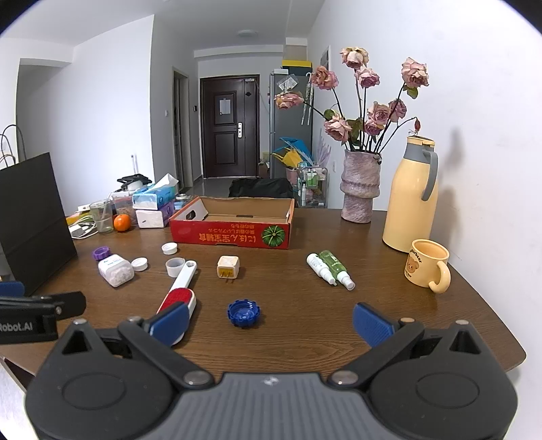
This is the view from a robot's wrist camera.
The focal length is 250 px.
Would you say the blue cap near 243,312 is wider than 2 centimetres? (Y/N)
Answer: Y
